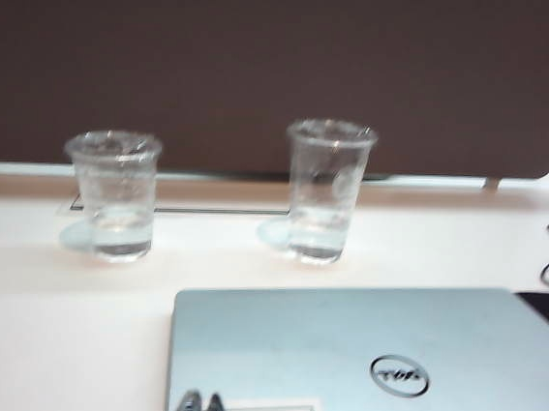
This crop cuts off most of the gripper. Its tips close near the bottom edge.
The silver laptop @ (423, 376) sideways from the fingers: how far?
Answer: 13.4 cm right, more or less.
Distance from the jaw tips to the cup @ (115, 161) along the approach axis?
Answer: Around 33.5 cm forward.
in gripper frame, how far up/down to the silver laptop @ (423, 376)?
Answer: You'd move 16.5 cm down.
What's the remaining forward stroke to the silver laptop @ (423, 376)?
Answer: Roughly 16.5 cm ahead of the tips.
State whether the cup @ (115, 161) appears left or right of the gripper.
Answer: For the cup @ (115, 161), it's left.
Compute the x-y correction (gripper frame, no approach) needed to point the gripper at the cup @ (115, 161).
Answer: The gripper should go 12.0 cm left and 6.5 cm down.
